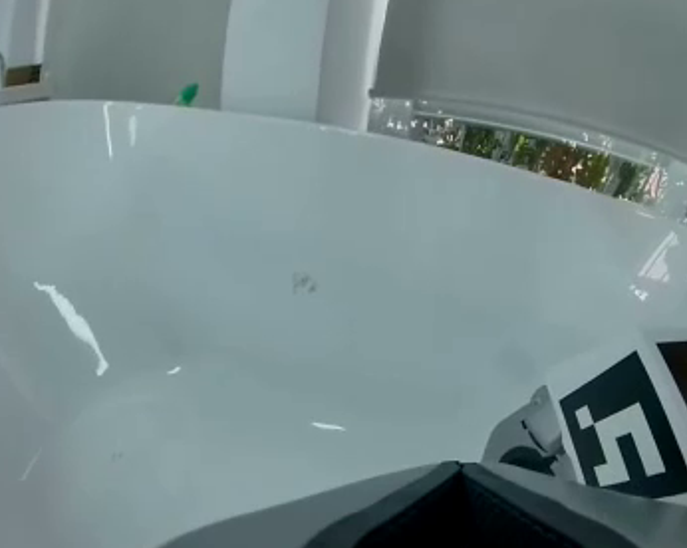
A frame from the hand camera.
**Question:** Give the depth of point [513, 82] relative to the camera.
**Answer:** 42.2 cm

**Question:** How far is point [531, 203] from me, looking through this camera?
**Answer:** 27.5 cm

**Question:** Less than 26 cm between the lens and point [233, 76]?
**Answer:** No

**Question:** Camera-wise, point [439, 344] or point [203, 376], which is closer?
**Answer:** Point [439, 344]

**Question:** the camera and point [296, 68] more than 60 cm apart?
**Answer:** No

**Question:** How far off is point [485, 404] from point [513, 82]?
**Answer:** 52.6 cm

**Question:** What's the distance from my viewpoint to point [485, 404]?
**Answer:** 33.5 cm

